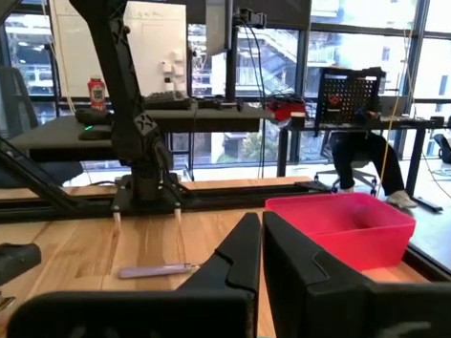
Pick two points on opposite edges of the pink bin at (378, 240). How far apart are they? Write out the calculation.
True size ≈ 17.0 cm
Edges: (294, 198), (403, 252)
Size in pixels = √((403 − 294)² + (252 − 198)²) = 122 px
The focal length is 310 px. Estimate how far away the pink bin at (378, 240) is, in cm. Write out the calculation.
Depth = focal length × true size ÷ size in pixels = 310 × 17.0 ÷ 122 = 43.2 cm
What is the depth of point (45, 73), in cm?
296.9
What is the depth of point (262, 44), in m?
3.389
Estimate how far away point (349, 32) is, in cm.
346.0
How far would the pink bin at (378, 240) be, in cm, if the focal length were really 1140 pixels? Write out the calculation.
Depth = focal length × true size ÷ size in pixels = 1140 × 17.0 ÷ 122 = 158.9 cm
